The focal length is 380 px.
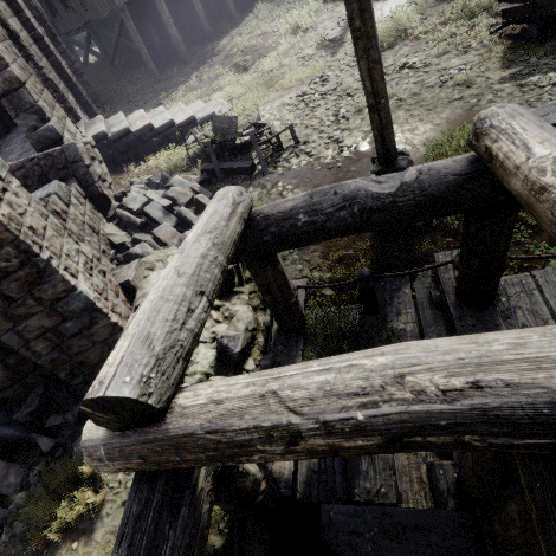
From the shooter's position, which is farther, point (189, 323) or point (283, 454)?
point (189, 323)

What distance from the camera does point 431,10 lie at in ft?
42.3

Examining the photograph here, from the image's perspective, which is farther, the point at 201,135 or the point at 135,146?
the point at 135,146

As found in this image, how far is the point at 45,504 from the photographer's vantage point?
497 cm

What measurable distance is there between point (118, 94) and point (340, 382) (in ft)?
81.5

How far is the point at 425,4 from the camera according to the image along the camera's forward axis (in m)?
13.5

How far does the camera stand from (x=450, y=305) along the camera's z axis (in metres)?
5.01

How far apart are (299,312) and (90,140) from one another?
25.1 ft

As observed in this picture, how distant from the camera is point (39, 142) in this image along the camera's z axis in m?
9.28

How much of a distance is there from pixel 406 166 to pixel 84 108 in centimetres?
1538

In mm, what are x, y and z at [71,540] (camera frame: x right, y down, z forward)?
(-2614, 3299, 4680)

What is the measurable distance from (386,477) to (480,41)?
11.0 meters

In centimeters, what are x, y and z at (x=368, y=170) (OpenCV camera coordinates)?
(189, -228, 815)

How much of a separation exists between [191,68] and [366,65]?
1998 centimetres

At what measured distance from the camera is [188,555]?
2.11m

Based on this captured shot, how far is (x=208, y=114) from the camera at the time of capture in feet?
44.1

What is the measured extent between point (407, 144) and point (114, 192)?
7.39 metres

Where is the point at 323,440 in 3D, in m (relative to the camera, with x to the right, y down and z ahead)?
(0.18, 0.65, 1.57)

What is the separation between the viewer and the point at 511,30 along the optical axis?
391 inches

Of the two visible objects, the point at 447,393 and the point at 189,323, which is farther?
the point at 189,323

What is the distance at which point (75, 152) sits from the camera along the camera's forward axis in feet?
27.6

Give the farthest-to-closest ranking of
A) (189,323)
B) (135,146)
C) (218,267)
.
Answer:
(135,146), (218,267), (189,323)

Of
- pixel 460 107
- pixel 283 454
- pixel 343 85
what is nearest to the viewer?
pixel 283 454
